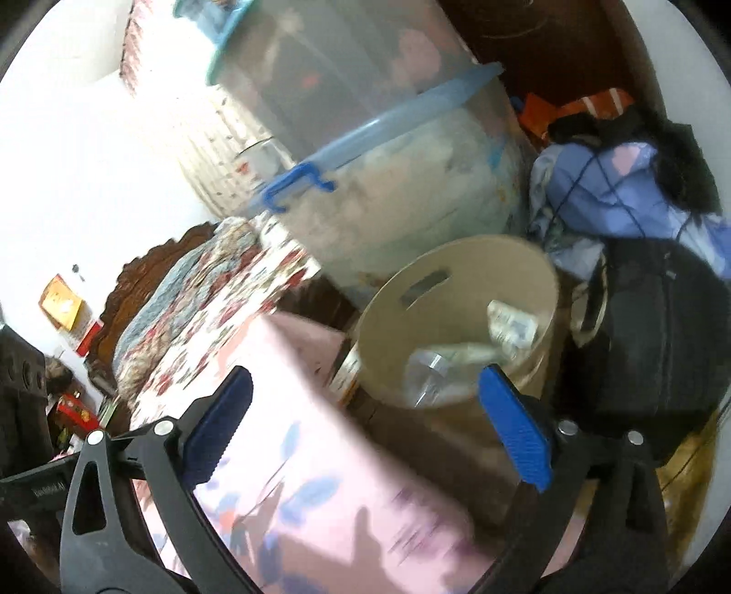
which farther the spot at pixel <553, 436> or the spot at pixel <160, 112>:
the spot at pixel <160, 112>
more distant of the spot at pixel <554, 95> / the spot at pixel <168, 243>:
the spot at pixel <168, 243>
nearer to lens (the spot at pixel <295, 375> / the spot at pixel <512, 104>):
the spot at pixel <295, 375>
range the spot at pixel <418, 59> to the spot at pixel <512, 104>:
0.67 m
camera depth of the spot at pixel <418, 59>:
0.31 m
